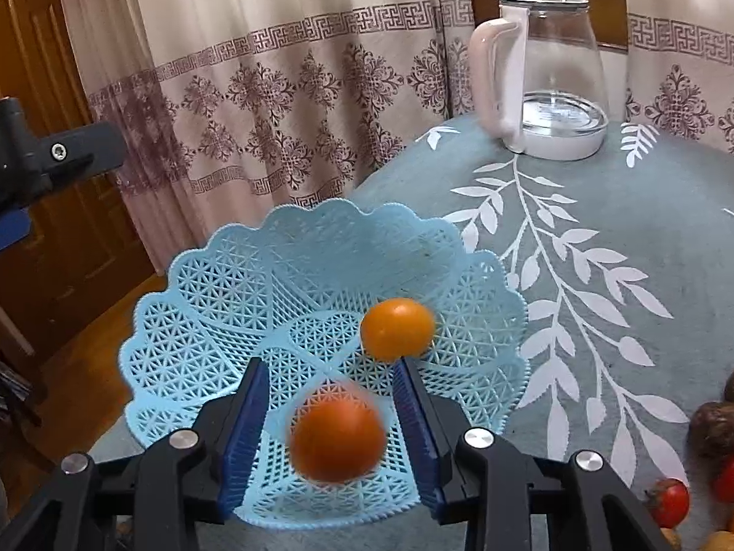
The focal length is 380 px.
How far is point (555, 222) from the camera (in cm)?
28.5
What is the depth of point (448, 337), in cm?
21.9
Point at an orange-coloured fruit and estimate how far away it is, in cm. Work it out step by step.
Position in the image: (397, 326)
Endpoints: (361, 337), (434, 320)
Span in the image = √((434 - 361)² + (337 - 320)²) = 75 px
Physical span ≈ 4.3 cm
Distance from the camera = focal length · physical span / span in the image = 380 · 4.3 / 75 = 21.8 cm
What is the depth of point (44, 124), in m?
1.180
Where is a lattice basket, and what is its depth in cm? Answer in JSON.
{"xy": [284, 293], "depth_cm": 27.3}
